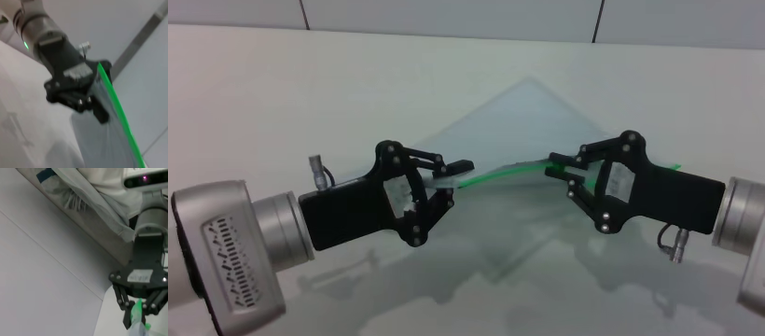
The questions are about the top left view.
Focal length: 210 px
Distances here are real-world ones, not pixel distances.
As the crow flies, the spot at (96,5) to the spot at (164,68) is thirteen inches.
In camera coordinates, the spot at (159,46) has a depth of thirty-two inches.
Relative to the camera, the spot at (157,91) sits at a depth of twenty-nine inches.
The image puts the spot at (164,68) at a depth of thirty inches.
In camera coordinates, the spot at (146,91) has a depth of thirty-one inches.
